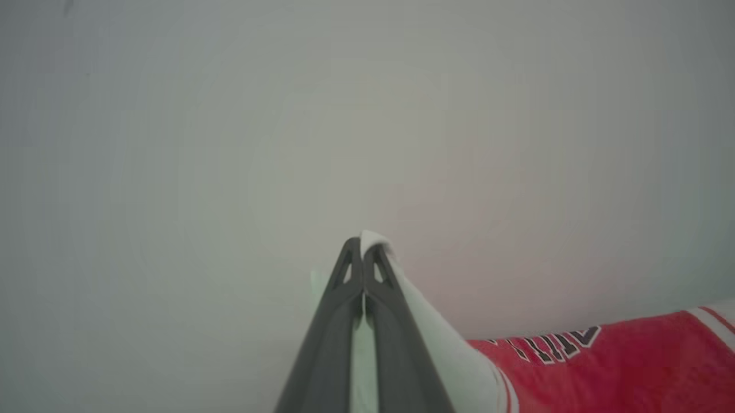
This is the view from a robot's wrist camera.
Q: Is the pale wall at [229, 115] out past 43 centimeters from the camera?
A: No
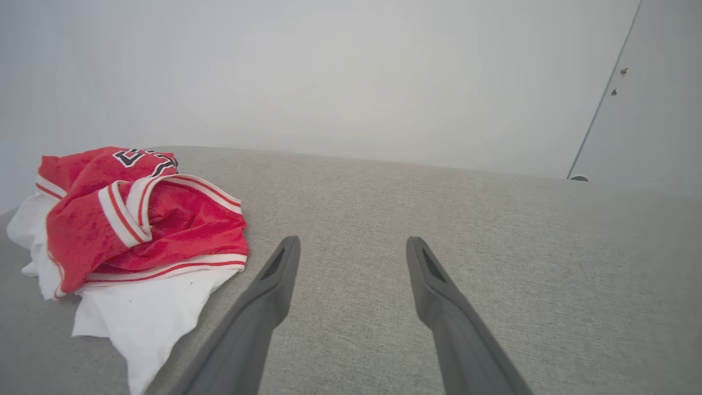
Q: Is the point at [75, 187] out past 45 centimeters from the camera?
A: No
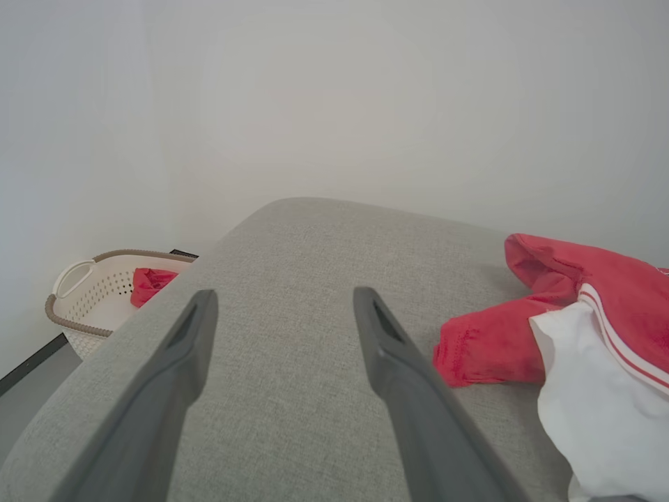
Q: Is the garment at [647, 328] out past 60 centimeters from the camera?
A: No
